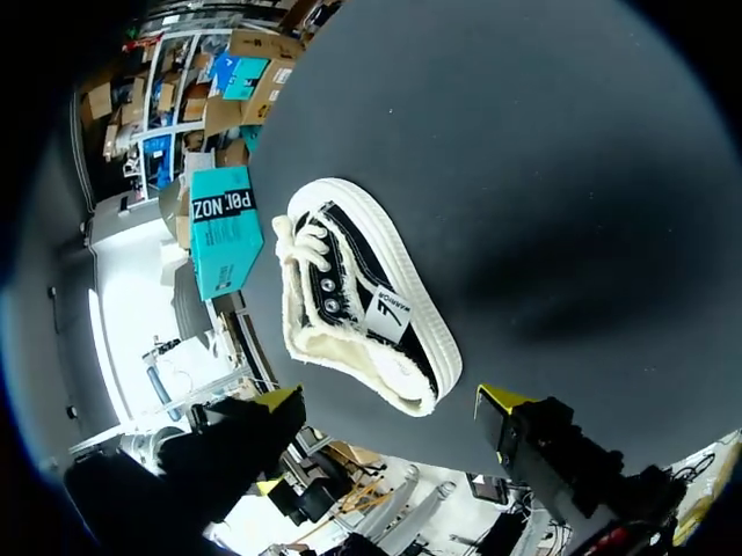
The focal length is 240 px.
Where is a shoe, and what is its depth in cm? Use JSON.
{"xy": [361, 300], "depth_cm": 18.9}
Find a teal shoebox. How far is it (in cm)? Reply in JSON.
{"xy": [226, 227], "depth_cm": 40.0}
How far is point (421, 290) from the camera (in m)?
0.217
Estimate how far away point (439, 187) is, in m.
0.177
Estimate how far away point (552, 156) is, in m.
0.112
